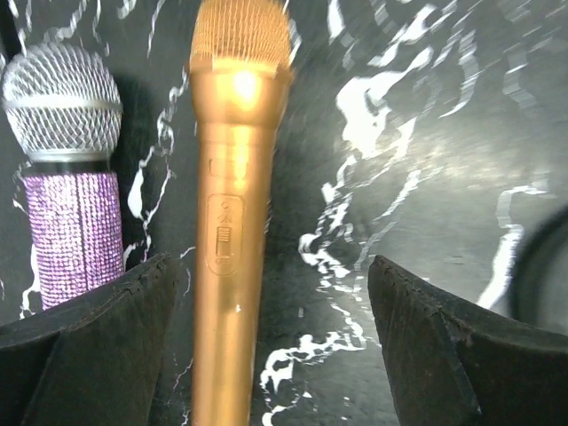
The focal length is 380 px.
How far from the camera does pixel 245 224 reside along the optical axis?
0.17 m

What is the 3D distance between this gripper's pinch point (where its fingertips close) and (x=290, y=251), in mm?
60

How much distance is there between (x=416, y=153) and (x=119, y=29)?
0.556 ft

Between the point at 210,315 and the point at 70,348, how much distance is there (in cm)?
11.0

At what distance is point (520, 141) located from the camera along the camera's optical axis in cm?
19.3

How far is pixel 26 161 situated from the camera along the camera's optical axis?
0.21 meters

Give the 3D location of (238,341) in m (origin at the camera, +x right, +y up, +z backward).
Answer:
(-0.022, -0.062, -0.184)

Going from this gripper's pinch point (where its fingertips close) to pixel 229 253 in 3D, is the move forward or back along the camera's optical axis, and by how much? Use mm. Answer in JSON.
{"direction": "forward", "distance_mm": 22}

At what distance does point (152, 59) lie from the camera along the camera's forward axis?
202 mm

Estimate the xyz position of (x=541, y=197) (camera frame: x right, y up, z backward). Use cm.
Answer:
(13.0, 0.8, -19.5)

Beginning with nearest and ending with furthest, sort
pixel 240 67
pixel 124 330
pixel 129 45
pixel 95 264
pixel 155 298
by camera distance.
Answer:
pixel 124 330
pixel 155 298
pixel 240 67
pixel 95 264
pixel 129 45

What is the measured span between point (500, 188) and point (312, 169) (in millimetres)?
96

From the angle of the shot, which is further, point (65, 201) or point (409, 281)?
point (65, 201)

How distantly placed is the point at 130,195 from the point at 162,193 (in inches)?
0.74

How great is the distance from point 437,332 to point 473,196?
0.13m

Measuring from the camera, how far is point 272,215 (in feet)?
0.68

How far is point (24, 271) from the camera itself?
0.22m

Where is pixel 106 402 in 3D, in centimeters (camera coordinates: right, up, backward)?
(-4.2, -4.4, -8.8)

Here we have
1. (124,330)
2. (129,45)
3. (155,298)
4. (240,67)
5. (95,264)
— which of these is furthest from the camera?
(129,45)

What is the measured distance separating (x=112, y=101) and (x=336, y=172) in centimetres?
11.6

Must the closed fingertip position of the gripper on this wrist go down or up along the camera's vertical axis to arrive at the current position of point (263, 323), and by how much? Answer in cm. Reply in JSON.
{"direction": "down", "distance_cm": 4.3}

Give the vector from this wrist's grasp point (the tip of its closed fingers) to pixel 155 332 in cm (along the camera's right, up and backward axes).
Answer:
(-3.7, -2.0, 2.5)

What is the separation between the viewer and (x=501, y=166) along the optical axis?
195 millimetres

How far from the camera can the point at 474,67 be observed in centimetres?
19.0

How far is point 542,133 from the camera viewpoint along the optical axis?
0.628ft

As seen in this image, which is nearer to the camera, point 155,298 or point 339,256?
point 155,298

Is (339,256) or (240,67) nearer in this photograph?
(240,67)
